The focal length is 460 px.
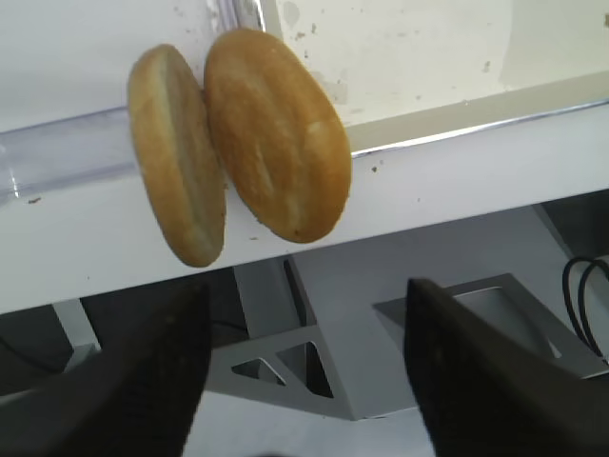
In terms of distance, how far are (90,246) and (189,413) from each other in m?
0.19

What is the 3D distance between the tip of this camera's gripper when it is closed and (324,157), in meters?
0.06

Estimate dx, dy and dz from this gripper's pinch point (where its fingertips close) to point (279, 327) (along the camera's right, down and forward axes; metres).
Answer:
(-0.039, 0.147, 0.552)

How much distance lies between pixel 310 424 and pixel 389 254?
0.847ft

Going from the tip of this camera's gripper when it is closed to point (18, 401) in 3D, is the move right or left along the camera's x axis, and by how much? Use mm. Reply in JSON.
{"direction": "left", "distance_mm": 42}

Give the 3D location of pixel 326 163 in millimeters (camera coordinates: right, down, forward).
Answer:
(8, -16, 166)

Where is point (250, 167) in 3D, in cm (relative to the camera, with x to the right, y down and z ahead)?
(-2.4, -1.8, 20.7)

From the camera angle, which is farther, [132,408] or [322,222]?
[322,222]

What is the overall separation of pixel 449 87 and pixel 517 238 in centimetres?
37.7

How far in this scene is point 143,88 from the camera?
157mm

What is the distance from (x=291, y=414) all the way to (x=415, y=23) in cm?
28.8

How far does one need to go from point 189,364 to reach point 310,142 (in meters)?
0.09

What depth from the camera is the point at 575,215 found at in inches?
44.03

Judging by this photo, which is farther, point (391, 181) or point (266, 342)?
point (266, 342)

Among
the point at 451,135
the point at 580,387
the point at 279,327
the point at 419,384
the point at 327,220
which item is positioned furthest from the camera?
the point at 279,327

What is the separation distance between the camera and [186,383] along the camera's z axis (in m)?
0.10

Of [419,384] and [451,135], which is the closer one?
[419,384]

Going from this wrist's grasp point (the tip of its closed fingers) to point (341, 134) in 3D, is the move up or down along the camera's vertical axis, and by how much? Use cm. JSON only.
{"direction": "up", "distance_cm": 5.3}

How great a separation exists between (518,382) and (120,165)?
227mm

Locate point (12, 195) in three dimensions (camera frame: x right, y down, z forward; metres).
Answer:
(-0.156, -0.006, 0.251)

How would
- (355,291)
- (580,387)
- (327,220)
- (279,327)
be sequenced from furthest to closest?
(279,327) > (355,291) > (327,220) > (580,387)

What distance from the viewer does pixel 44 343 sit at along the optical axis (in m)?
1.12

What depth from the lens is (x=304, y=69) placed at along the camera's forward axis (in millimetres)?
167

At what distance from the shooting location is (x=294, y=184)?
0.18 meters

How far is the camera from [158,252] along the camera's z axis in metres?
0.27

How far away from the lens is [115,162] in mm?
249

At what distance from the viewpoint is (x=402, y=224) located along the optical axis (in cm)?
28.1
